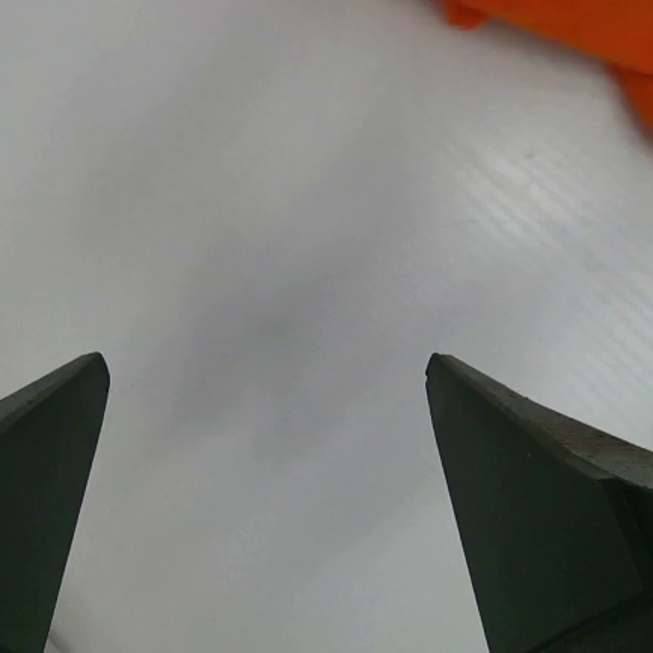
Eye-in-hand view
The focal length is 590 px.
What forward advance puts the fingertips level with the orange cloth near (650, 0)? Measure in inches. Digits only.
4.1
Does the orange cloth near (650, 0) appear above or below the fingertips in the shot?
above
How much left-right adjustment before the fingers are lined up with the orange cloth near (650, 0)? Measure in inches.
right by 4.7
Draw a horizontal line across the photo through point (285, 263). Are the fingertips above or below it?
below
